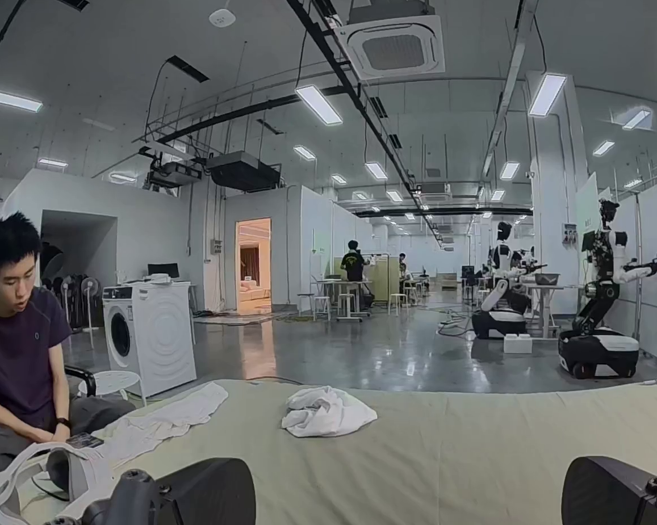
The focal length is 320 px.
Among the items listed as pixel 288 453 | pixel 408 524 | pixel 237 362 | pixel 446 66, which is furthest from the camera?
pixel 446 66

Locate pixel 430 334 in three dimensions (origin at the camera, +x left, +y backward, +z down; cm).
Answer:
(-142.4, -427.5, 101.1)

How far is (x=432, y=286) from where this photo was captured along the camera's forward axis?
22.612ft

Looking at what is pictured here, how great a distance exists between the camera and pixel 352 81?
14.956 ft

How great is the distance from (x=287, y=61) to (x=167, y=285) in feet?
15.404

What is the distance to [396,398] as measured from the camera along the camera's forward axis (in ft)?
2.950

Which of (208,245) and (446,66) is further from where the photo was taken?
(208,245)

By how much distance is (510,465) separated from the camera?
0.456 meters

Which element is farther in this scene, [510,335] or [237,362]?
[237,362]

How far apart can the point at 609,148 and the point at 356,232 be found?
257.37 inches

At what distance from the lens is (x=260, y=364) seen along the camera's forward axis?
336.9 centimetres

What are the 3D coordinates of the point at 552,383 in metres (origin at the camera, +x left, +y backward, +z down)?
(-1.694, -1.919, 0.917)

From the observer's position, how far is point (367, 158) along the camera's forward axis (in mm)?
7614

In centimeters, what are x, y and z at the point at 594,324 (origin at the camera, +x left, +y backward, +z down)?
(-215.6, -196.1, 45.9)

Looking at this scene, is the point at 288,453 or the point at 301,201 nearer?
the point at 288,453

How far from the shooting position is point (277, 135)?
7449 mm

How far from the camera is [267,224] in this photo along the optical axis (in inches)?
308.44

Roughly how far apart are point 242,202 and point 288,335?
431.6 centimetres

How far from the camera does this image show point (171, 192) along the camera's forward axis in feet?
24.502

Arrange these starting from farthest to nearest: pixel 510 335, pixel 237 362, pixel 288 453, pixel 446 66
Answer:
pixel 446 66 > pixel 237 362 > pixel 510 335 > pixel 288 453

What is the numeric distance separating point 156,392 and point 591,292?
142.15 inches

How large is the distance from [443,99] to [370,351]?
5.613 m

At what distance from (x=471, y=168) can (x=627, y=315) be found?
569.6cm
